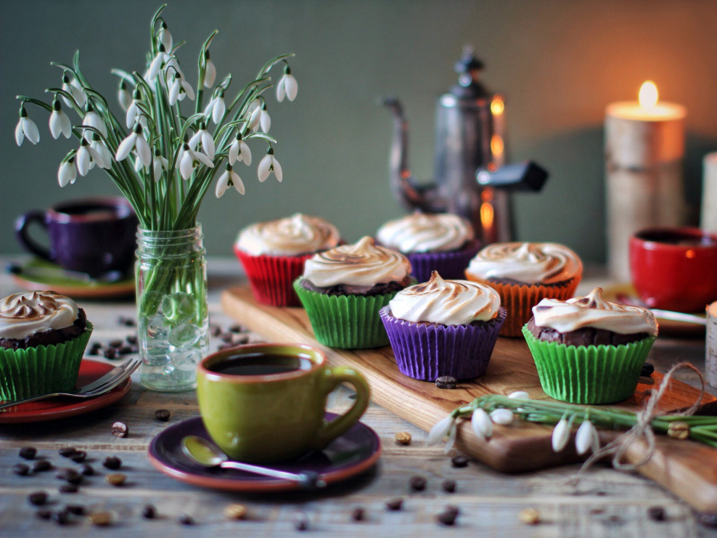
The vector from the purple saucer at x=318, y=462 to the glass jar vase at x=170, y=308 has a length of 0.193 m.
In reality, the silver teapot at x=464, y=158 is 0.133 m wide.
The width across the glass jar vase at x=170, y=308 works out to 0.047 m.
The real-world length of the lit candle at x=642, y=169 comes to approximately 0.183 m.
End to end, the green coffee cup at x=274, y=401 spans about 0.095 m.
Out of the lit candle at x=642, y=169 and the green coffee cup at x=274, y=401, the one further from the camera is the lit candle.
When sizing up the glass jar vase at x=170, y=308 and the purple saucer at x=318, y=462, the larger one is the purple saucer.
Of the pair the metal spoon at x=223, y=461 and the silver teapot at x=464, y=158, the one farther out is the silver teapot.
